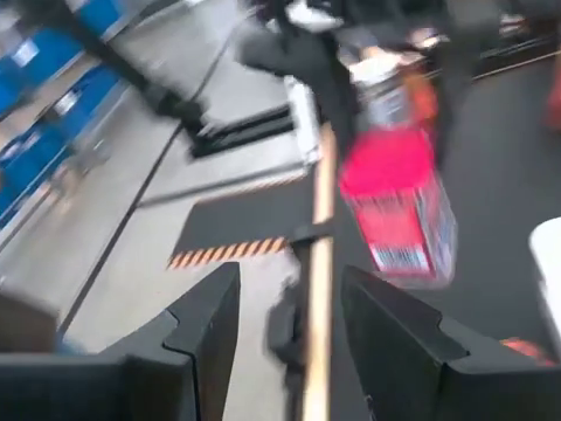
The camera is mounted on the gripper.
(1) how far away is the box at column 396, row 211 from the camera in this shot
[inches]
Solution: Approximately 8.1 inches.
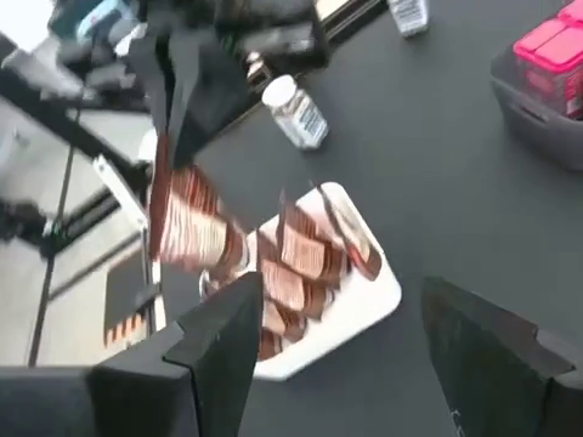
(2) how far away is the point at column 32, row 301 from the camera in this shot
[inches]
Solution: Approximately 103.4 inches.
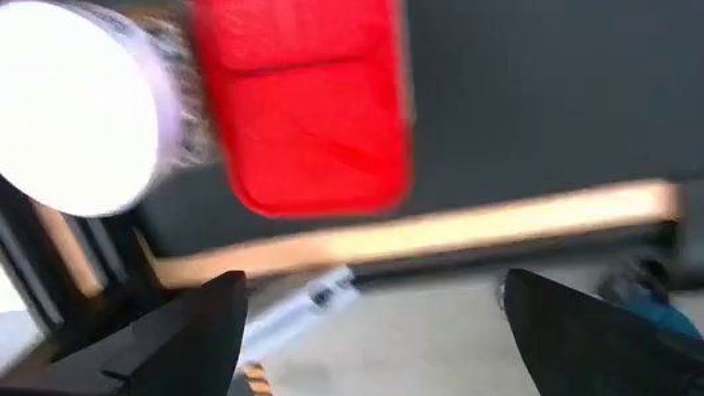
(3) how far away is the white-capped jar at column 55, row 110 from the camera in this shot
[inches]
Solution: Approximately 3.5 inches.
